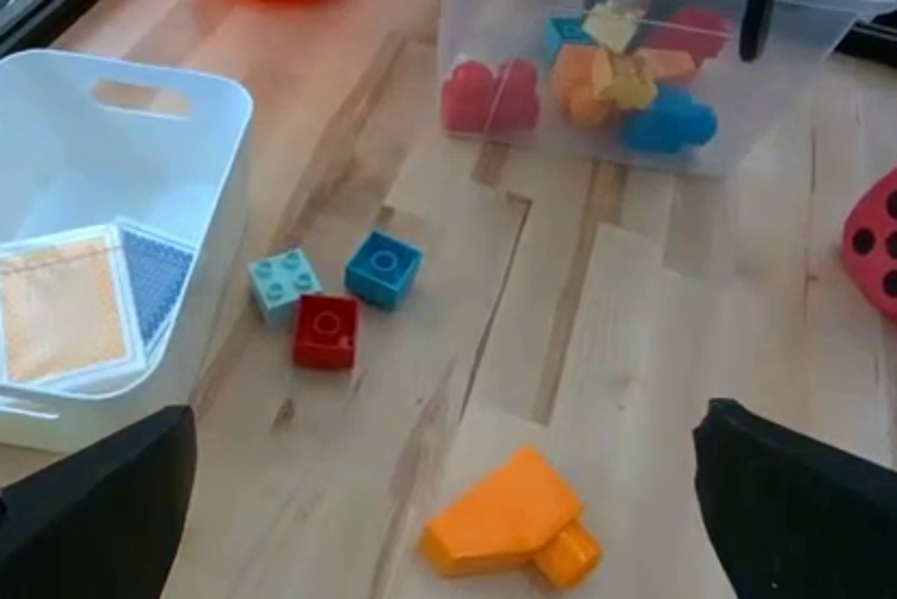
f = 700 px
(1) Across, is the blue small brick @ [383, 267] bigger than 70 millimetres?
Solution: No
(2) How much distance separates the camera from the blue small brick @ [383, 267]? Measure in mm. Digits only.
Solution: 389
